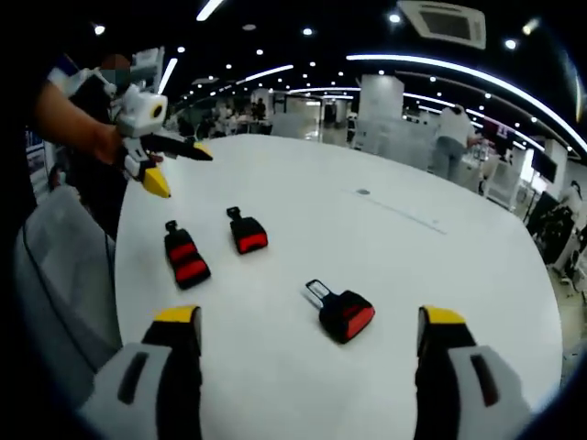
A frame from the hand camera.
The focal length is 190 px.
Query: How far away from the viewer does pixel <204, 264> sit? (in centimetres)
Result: 23.7
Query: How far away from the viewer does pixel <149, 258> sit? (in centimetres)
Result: 26.2
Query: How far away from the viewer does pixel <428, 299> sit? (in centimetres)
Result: 22.4
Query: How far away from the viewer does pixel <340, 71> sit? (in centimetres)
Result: 431.7
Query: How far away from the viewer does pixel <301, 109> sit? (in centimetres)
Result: 525.2
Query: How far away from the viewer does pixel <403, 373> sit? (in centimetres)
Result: 13.9
